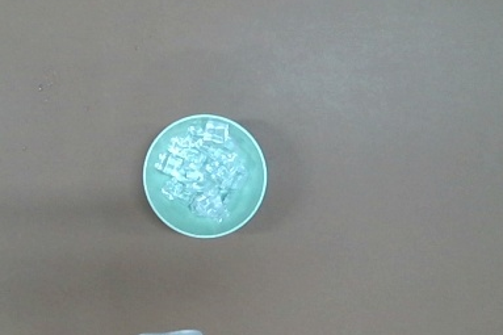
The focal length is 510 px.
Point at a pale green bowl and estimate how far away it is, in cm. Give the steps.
Location: (151, 197)
Edge pixels: (143, 176), (267, 176)
Apparent size = 267 − 143 = 124 px
Actual size ≈ 13.6 cm
Distance from the camera = focal length × actual size ÷ apparent size = 510 × 13.6 ÷ 124 = 55.9 cm
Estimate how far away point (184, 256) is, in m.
0.62
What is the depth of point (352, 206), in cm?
59.5
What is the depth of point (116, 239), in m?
0.62
